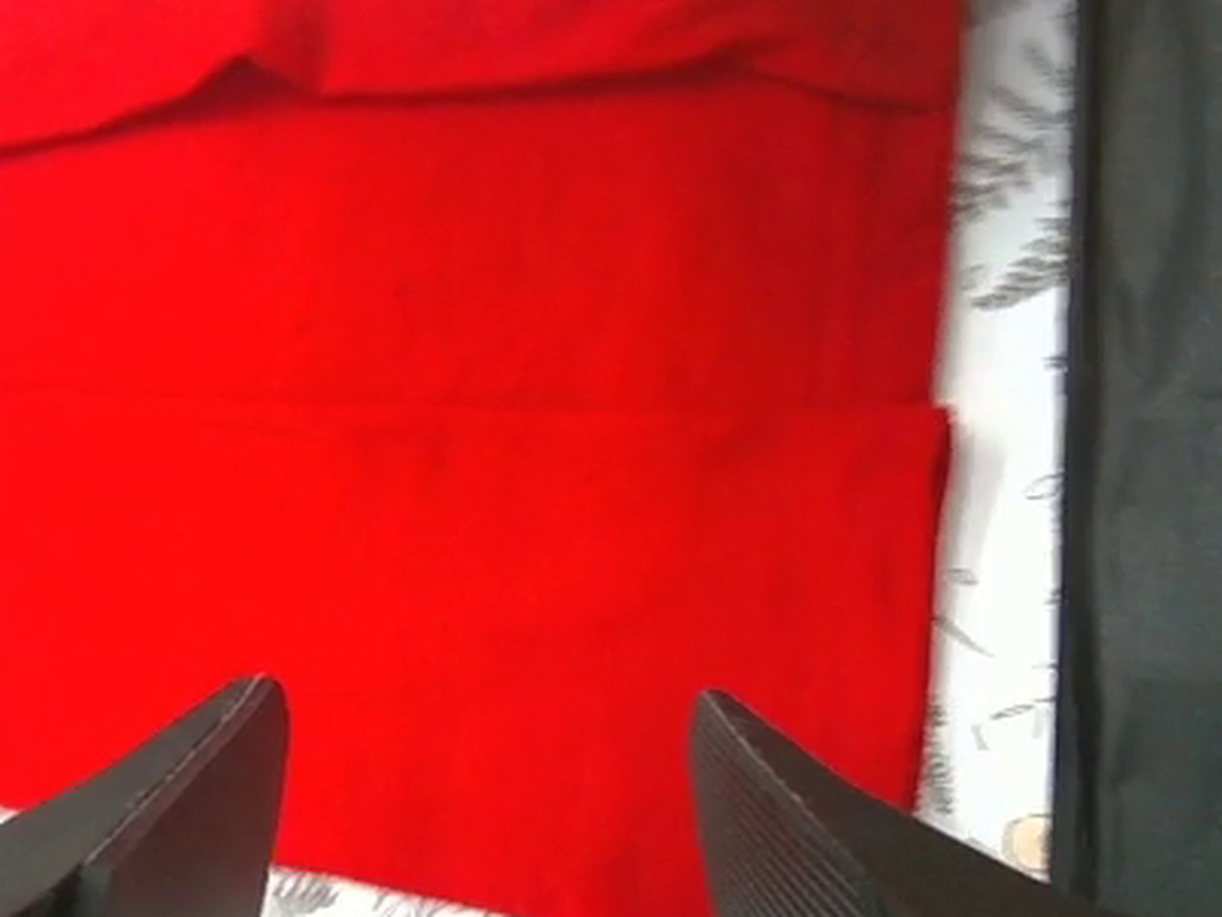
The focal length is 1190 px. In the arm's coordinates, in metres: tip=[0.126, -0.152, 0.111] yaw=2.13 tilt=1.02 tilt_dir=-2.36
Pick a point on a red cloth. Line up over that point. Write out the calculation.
Red cloth: pixel (137, 267)
Spot straight below the gripper: (647, 703)
Gap right in the image ≈ -0.129 m
Gap up in the image ≈ 0.108 m
Image right, in the arm's axes = (cos(yaw), sin(yaw)) = (cos(2.13), sin(2.13)) = (-0.531, 0.848)
Image up, in the arm's axes = (-sin(yaw), cos(yaw)) = (-0.848, -0.531)
Move = gap right * image right + gap up * image up = -0.129 * (-0.531, 0.848) + 0.108 * (-0.848, -0.531) = (-0.023, -0.167) m
Goal = tip + move = (0.126, -0.152) + (-0.023, -0.167) = (0.103, -0.319) m
Distance to move = sqrt((-0.023)^2 + (-0.167)^2) = 0.169 m
Lined up before the move (within 0.02 m)? 0.169 >= 0.02, so no
